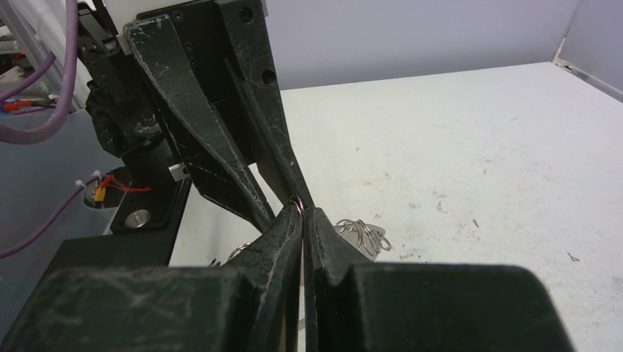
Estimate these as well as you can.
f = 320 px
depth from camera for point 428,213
37.7 cm
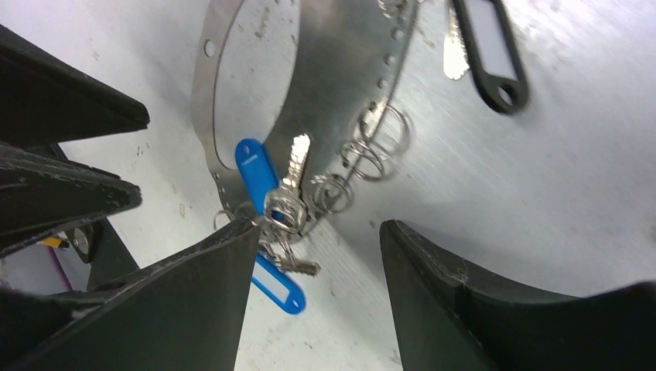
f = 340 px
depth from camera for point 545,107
10.9 cm
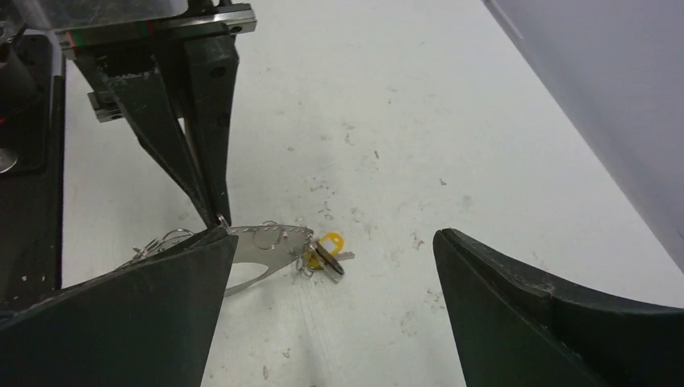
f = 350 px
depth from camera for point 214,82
16.4 cm
